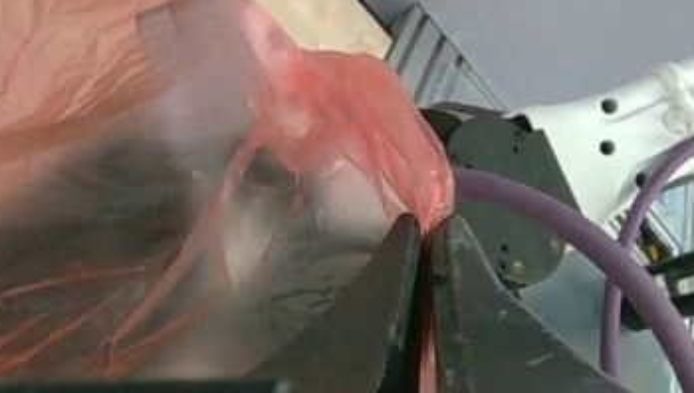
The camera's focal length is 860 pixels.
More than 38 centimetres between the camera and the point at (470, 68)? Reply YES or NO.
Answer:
YES
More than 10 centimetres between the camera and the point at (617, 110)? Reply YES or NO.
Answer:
YES
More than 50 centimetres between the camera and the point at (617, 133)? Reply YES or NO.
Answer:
NO
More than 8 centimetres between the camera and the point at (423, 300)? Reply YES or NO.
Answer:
YES
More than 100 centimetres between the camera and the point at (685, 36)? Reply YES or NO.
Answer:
NO
